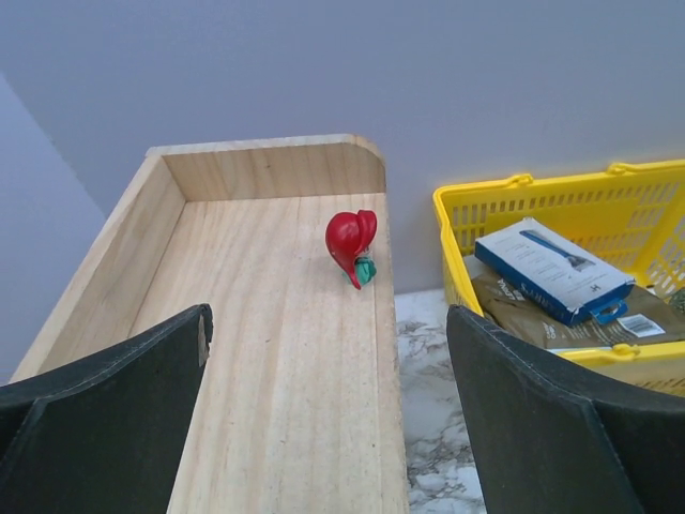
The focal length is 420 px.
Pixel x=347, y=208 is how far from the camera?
14.2 in
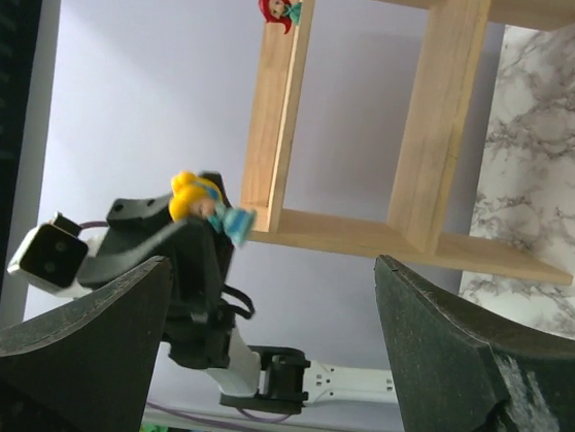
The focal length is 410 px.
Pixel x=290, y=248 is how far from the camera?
34.4 in
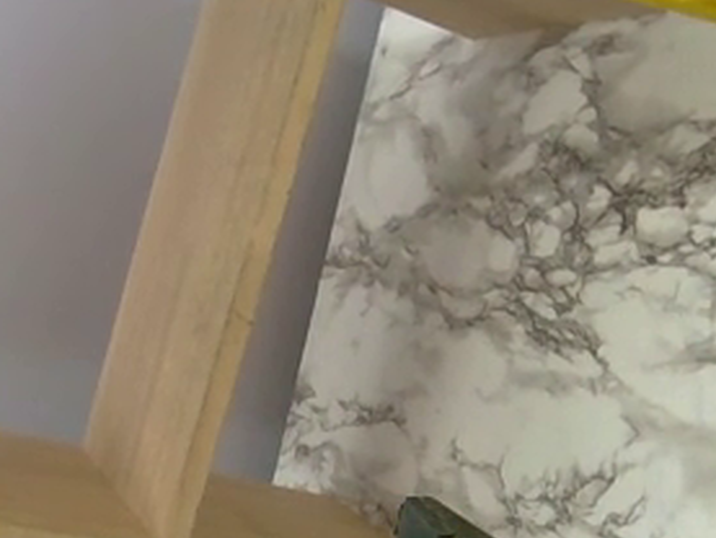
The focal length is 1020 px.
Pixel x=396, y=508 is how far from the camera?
29.2 in
